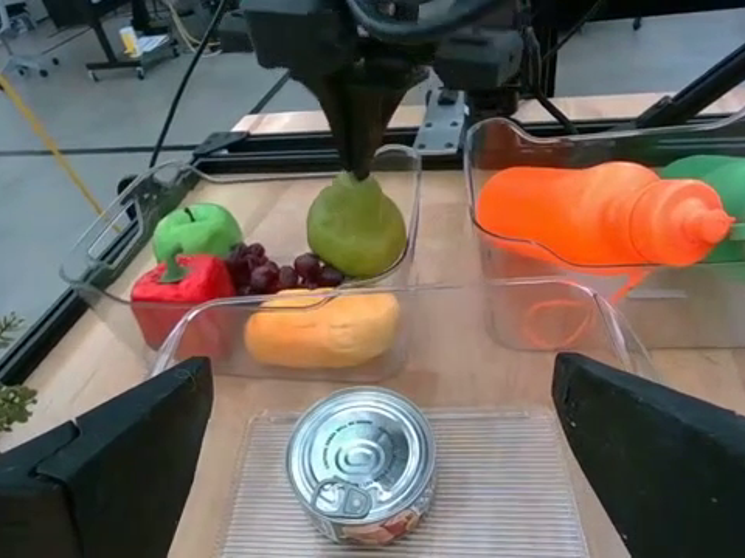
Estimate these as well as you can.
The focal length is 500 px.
the green apple seen at (199, 227) forward distance from tips along the gripper's axis	310 millimeters
the round silver can depth estimate	291 millimeters
gripper tip distance to the yellow fruit seen at (334, 334)	237 millimeters
the red pepper sideways correction	left: 119 millimeters
the red pepper forward distance from tips along the gripper's axis	249 millimeters
